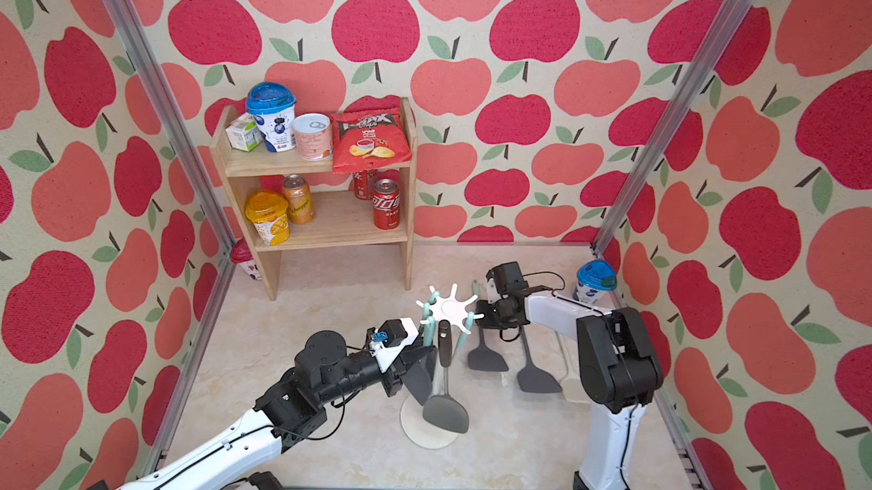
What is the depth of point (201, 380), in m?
0.946
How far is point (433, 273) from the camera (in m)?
1.162
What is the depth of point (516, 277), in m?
0.845
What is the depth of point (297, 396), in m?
0.564
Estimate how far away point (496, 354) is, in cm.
97.7
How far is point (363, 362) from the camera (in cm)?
59.9
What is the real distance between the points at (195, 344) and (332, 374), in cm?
70.2
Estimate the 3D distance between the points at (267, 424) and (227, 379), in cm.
50.2
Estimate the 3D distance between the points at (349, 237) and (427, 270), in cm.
30.6
